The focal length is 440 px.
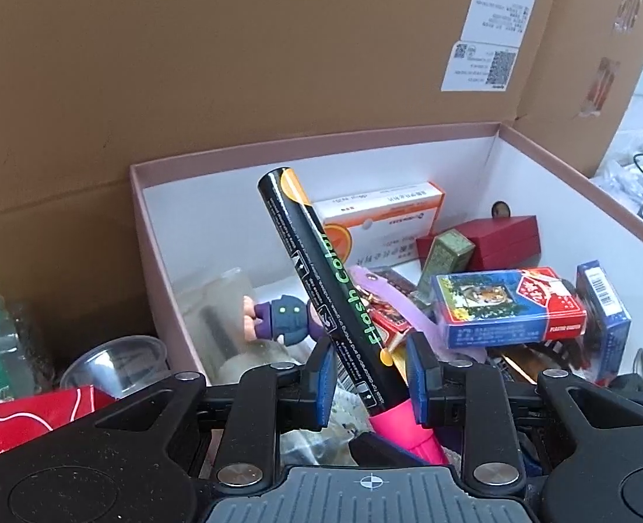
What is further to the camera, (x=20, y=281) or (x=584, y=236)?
(x=584, y=236)

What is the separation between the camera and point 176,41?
18.3 cm

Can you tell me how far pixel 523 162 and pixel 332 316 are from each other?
0.277 m

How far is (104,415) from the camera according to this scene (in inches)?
3.17

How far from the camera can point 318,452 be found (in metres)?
0.177

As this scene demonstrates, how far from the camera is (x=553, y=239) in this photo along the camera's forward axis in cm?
32.7

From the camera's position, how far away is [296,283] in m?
0.325

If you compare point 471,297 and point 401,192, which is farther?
point 401,192

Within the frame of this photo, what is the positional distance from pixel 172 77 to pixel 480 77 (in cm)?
23.1

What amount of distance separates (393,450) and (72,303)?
0.219 m

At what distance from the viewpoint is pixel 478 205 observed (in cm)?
39.1

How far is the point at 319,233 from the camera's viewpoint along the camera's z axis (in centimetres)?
14.6

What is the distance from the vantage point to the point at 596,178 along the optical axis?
56.8 centimetres

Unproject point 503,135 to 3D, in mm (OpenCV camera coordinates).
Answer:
(158, -110, 346)

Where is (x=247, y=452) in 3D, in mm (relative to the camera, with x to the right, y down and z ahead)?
(-13, 33, 70)

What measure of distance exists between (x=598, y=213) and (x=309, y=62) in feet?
0.783

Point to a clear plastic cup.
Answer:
[116,367]

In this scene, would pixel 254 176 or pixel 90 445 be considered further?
pixel 254 176
